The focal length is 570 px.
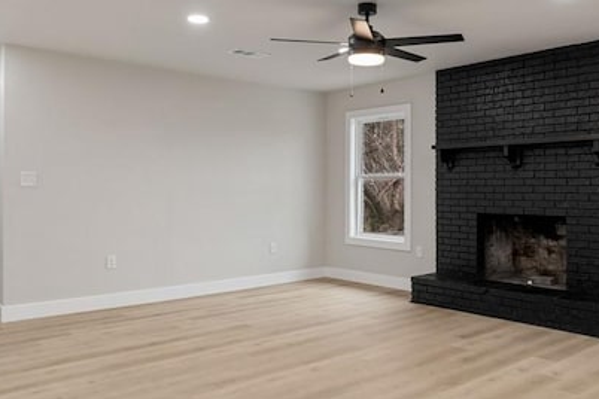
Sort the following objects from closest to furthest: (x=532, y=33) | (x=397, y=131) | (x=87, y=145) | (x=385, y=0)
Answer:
(x=385, y=0) < (x=532, y=33) < (x=87, y=145) < (x=397, y=131)

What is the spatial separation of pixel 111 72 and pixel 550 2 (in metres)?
4.19

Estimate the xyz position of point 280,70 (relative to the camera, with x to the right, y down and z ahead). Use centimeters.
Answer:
(-20, -140, 621)

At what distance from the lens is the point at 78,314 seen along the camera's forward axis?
5.55m

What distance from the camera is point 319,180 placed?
25.4 feet

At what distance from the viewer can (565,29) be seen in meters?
4.46

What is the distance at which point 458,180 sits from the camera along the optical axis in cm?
602

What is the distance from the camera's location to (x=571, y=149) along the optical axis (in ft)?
16.5

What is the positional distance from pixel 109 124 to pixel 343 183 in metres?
3.04

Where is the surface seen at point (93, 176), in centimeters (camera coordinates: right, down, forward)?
(-204, -23, 581)

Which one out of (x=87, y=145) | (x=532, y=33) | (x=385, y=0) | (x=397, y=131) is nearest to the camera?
(x=385, y=0)

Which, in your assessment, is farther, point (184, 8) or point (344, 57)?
point (344, 57)

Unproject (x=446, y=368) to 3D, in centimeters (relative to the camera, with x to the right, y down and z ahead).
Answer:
(97, 111, 374)

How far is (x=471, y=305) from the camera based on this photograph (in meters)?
5.32

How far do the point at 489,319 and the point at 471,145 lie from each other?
1.73 metres

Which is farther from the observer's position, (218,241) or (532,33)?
(218,241)

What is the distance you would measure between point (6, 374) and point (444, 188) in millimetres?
4357

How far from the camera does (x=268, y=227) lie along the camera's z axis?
7175mm

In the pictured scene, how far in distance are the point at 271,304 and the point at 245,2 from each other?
10.4 feet

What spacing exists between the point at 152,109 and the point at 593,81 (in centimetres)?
434

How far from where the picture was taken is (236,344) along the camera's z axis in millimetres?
4432

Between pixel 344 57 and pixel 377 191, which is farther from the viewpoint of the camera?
pixel 377 191

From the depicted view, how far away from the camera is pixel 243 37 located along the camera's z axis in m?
4.88
